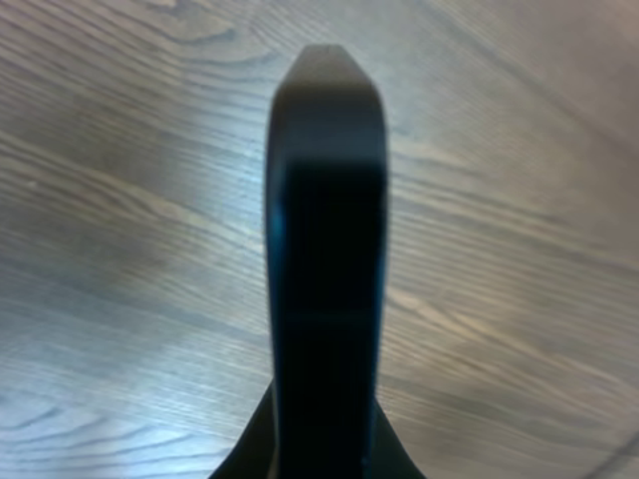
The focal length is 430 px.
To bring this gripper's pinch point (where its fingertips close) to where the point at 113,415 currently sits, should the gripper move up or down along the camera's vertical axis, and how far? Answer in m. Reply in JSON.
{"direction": "down", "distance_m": 0.093}

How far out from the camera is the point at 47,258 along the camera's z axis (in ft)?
0.93

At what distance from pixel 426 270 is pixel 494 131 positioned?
0.13m

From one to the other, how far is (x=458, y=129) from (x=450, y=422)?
0.27m

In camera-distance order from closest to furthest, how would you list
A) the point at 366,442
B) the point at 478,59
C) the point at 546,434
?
the point at 366,442
the point at 478,59
the point at 546,434

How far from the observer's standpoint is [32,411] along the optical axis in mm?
297

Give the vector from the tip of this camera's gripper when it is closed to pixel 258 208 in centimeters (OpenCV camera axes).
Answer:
(-4.5, -5.7, 22.1)

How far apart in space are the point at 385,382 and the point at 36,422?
10.35 inches

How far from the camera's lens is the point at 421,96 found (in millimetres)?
336

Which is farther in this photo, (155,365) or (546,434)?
(546,434)

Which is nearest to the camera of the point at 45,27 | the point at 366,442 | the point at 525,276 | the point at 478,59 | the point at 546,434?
the point at 366,442

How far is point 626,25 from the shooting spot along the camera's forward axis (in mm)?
382

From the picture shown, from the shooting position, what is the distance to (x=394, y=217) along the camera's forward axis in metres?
0.35

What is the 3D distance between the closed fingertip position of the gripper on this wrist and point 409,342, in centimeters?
29.6

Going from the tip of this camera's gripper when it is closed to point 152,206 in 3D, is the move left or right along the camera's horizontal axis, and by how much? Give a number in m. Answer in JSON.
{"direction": "left", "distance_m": 0.114}

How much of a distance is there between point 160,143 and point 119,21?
2.99 inches

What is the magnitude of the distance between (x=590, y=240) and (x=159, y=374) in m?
0.41

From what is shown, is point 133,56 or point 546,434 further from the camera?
point 546,434

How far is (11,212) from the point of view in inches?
10.70

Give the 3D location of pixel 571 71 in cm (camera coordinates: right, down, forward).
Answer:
(22.3, -14.9, 37.4)

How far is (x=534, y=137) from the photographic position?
0.38m

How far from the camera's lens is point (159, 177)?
0.29m

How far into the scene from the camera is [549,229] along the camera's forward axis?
398 millimetres

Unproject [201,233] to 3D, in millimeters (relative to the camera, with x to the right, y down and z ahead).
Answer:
(-83, -4, 307)

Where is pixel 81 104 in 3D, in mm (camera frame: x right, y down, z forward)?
(-148, -84, 272)

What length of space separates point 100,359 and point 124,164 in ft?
0.45

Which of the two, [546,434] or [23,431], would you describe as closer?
[23,431]
